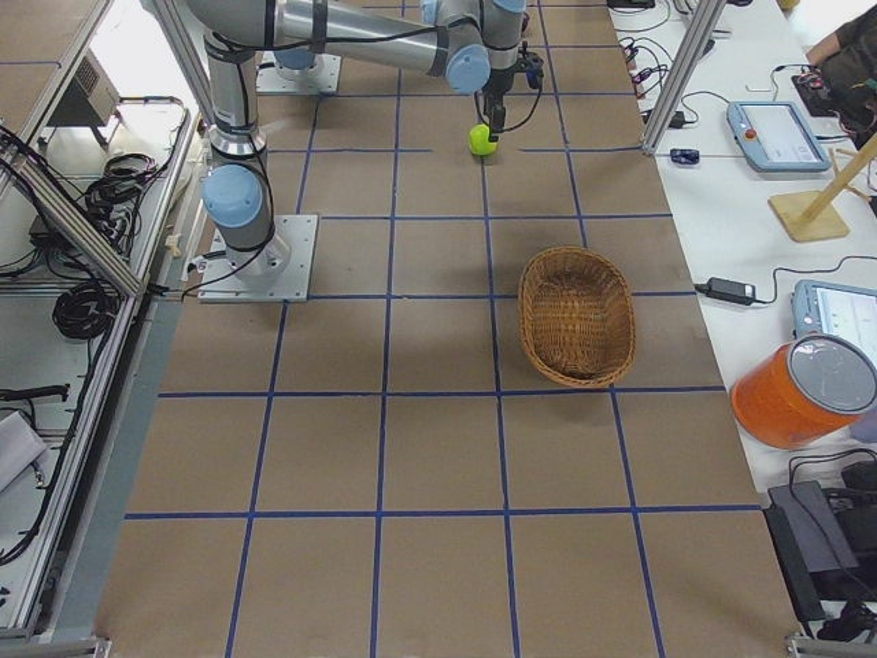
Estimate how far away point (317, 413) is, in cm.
104.7
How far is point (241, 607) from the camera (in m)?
0.871
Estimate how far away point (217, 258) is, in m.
1.215
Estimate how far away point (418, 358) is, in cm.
110.5
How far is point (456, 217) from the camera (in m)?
1.301
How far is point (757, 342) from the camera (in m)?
1.204
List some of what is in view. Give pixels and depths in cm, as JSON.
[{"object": "small blue device", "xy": [680, 155], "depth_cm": 149.2}, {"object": "wooden stand", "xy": [811, 215], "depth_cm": 136.5}, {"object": "orange bucket with grey lid", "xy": [799, 391], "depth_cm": 92.5}, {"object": "black power adapter", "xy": [736, 292], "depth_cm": 125.3}, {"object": "wicker basket", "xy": [577, 315], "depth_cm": 113.2}, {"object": "aluminium frame post", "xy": [699, 30], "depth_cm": 110.5}]
